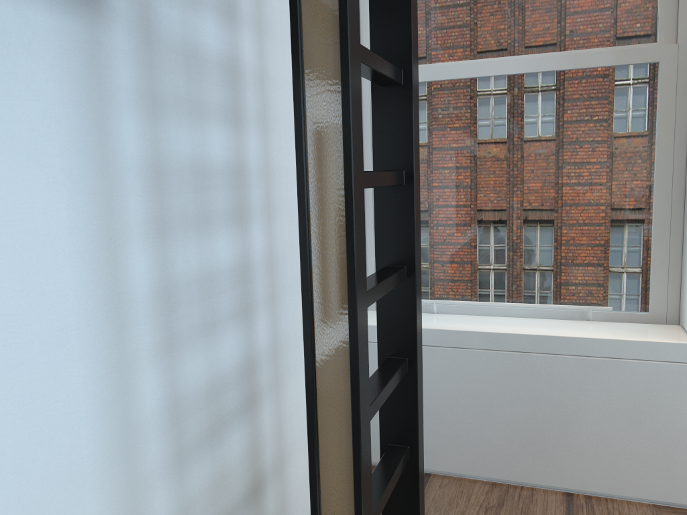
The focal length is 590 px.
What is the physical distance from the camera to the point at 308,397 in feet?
4.07

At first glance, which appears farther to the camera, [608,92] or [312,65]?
[608,92]

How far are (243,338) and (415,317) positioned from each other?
54 cm

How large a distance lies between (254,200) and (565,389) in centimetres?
151

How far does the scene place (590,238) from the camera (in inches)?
104

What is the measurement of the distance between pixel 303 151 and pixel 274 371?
1.07 meters

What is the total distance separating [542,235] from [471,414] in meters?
0.87

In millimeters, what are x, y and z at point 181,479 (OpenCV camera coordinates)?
(-420, 574, 1541)

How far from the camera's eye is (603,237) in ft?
8.65

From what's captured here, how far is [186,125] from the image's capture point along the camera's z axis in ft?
5.05

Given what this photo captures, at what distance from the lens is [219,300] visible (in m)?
1.70

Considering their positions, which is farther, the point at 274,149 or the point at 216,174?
the point at 274,149

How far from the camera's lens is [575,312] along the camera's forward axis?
107 inches

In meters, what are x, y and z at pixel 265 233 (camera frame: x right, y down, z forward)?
(-0.26, -0.08, 1.96)

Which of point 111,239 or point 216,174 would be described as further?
point 216,174

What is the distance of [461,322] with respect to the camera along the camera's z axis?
2705 mm

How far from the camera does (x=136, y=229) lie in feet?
4.46

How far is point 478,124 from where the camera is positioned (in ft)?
9.01

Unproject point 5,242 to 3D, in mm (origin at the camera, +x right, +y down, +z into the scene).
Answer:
(-588, -26, 1036)

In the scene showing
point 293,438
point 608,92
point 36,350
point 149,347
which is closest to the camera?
point 36,350

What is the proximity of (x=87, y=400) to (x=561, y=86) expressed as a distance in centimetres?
228

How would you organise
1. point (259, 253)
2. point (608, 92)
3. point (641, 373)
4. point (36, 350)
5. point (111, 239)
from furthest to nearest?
point (608, 92) → point (641, 373) → point (259, 253) → point (111, 239) → point (36, 350)

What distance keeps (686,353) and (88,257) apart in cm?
216
